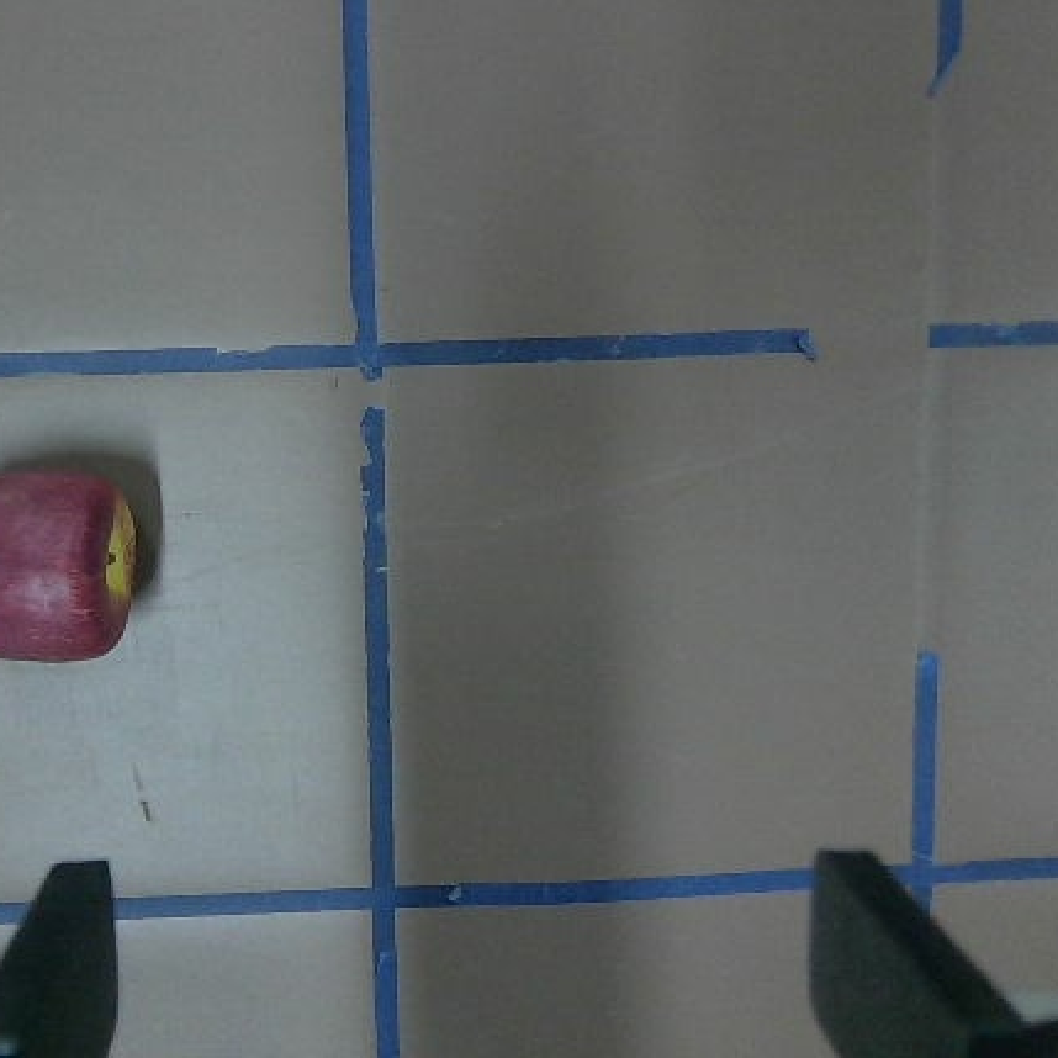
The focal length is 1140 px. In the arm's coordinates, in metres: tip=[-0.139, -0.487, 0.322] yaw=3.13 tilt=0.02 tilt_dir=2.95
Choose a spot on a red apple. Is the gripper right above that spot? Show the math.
Red apple: pixel (35, 568)
Where the gripper would land: (379, 522)
Offset right in the image: about -0.130 m
Offset up in the image: about -0.007 m
Image right, in the arm's axes = (cos(yaw), sin(yaw)) = (cos(3.13), sin(3.13)) = (-1.000, 0.012)
Image up, in the arm's axes = (-sin(yaw), cos(yaw)) = (-0.012, -1.000)
Move = offset right * image right + offset up * image up = -0.130 * (-1.000, 0.012) + (-0.007) * (-0.012, -1.000) = (0.130, 0.005) m
Goal = tip + move = (-0.139, -0.487) + (0.130, 0.005) = (-0.009, -0.482) m
Distance to move = sqrt(0.130^2 + 0.005^2) = 0.130 m
Lined up (within 0.02 m)? 0.130 >= 0.02, so no
